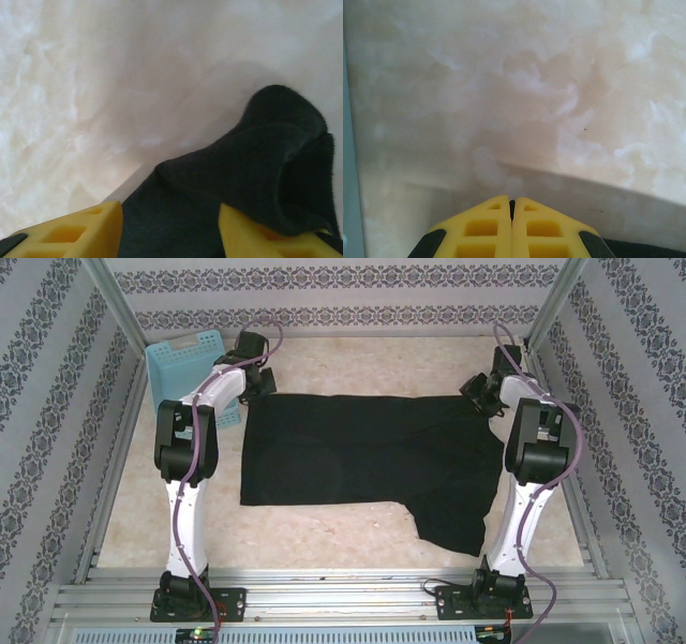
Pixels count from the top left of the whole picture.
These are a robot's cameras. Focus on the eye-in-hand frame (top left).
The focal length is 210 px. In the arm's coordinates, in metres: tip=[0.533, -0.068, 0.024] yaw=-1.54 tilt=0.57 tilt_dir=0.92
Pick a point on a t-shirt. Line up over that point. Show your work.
T-shirt: pixel (279, 139)
Spot straight below the gripper: (179, 204)
Gap right in the picture ≈ 0.041 m
Gap up in the picture ≈ 0.035 m
Picture right, in the arm's axes = (cos(yaw), sin(yaw)) = (cos(-1.54), sin(-1.54)) = (0.031, -1.000)
Picture up, in the arm's axes = (-sin(yaw), cos(yaw)) = (1.000, 0.031)
Move = gap right × picture right + gap up × picture up = 0.041 × (0.031, -1.000) + 0.035 × (1.000, 0.031) = (0.036, -0.040) m
New position = tip + move = (0.533, -0.068) + (0.036, -0.040) = (0.569, -0.108) m
Distance to move = √(0.036² + (-0.040)²) = 0.054 m
Lined up before moving (within 0.02 m)? 0.054 ≥ 0.02, so no
